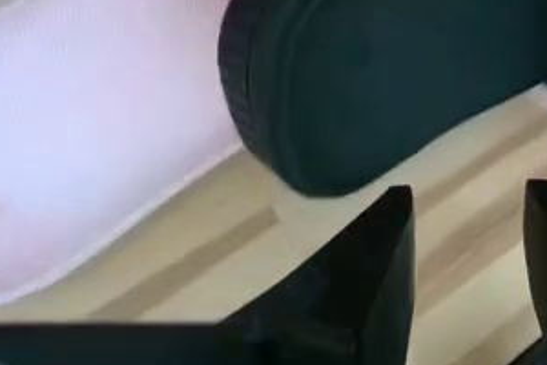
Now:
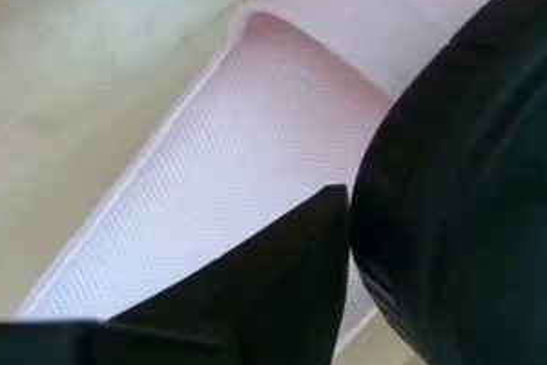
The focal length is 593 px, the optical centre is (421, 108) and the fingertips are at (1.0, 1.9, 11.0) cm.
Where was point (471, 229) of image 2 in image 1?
[305, 39]
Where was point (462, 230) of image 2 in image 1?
[299, 36]
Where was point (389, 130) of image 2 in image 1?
out of view
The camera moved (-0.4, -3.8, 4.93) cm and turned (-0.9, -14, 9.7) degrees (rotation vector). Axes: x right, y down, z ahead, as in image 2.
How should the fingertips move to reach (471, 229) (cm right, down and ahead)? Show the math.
Match in image 1: (305, 39)
Lens distortion: small
Without the rotation = (305, 39) rotated by (0.9, 14, -9.7) degrees = (440, 39)
Shift in y = 39 − 229 = -190 px
Pixels from centre = 39 − 108 = -69 px
Depth = (focal length × move down − pixels from centre × move ahead) / shift = (593 × (-3.8) − (-69) × 4.93) / (-190) = (-2253.4 − (-340.17)) / (-190) = -1913.23 / (-190) = 10.1 cm
Right of the camera = (x − centre x) × depth / focal length = (471 − 421) × 10.1 / 593 = 0.9 cm
Down from the camera = (y − centre y) × depth / focal length = (229 − 108) × 10.1 / 593 = 2.1 cm
From the fingertips = (right, down, depth) − fingertips = (0.9, 2.1, 10.1) − (1.0, 1.9, 11.0) = (-0.1, 0.2, -0.9) cm
Between the fingers? yes
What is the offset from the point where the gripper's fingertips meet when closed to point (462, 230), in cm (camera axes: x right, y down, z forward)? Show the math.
Match in image 1: (299, 36)
Lens distortion: small
Without the rotation = (299, 36) rotated by (0.9, 14, -9.7) degrees = (434, 37)
Shift in y = 37 − 230 = -193 px
Pixels from centre = 37 − 108 = -71 px
Depth = (focal length × move down − pixels from centre × move ahead) / shift = (593 × (-3.8) − (-71) × 4.93) / (-193) = (-2253.4 − (-350.03)) / (-193) = -1903.37 / (-193) = 9.9 cm
Right of the camera = (x − centre x) × depth / focal length = (462 − 421) × 9.9 / 593 = 0.7 cm
Down from the camera = (y − centre y) × depth / focal length = (230 − 108) × 9.9 / 593 = 2.0 cm
From the fingertips = (right, down, depth) − fingertips = (0.7, 2.0, 9.9) − (1.0, 1.9, 11.0) = (-0.3, 0.1, -1.1) cm
Between the fingers? yes
